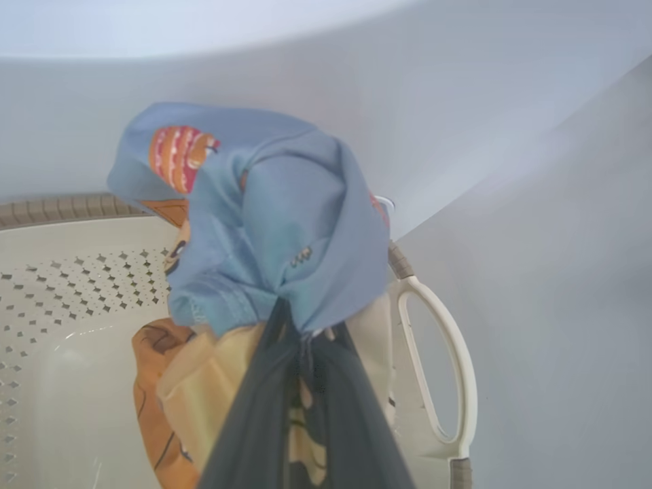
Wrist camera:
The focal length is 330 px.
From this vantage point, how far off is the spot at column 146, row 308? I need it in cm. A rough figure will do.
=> Depth: 29 centimeters.
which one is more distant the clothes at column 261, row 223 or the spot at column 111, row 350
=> That would be the spot at column 111, row 350.
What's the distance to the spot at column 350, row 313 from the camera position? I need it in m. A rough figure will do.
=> Depth: 0.08 meters.
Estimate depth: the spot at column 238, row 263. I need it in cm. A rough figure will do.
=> Around 9 centimeters.
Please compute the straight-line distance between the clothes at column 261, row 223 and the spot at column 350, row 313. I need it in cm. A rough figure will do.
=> approx 3 centimeters
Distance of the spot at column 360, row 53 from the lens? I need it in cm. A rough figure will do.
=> 14 centimeters from the camera.
